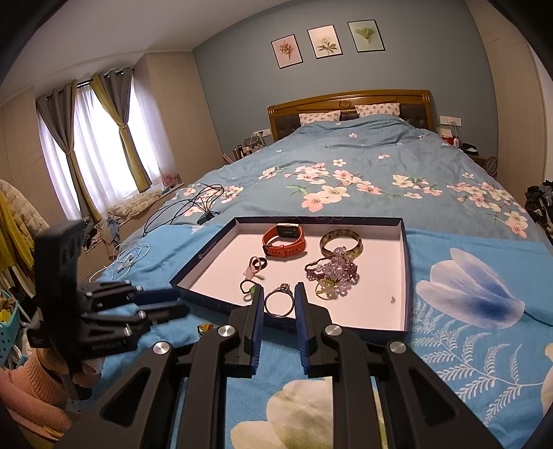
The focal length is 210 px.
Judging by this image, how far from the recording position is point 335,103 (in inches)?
70.43

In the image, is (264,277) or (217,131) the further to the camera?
(217,131)

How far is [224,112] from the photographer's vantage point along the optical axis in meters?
2.473

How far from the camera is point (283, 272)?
28.7 centimetres

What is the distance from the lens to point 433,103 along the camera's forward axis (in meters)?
1.335

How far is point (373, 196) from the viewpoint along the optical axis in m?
0.561

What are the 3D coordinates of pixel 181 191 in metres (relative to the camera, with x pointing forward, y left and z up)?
(1.192, 0.592, 0.294)

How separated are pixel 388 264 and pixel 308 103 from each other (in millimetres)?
2248

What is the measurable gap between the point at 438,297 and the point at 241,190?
0.950 metres

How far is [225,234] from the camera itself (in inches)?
15.08

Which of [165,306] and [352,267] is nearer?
[165,306]

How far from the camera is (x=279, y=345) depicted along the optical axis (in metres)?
0.196

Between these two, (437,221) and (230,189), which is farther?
(230,189)

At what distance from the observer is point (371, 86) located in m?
1.573

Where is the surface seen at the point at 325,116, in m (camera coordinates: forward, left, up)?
(1.811, -0.468, 1.213)

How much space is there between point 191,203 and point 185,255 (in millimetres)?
681

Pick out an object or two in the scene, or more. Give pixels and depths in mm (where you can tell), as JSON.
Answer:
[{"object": "silver ring", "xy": [280, 302]}, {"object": "purple bead bracelet", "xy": [332, 269]}, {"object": "bangle", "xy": [340, 242]}, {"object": "dark-blue tray", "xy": [404, 263], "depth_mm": 217}, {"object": "orange watch", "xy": [284, 241]}]

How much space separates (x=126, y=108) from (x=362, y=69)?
8.838 feet
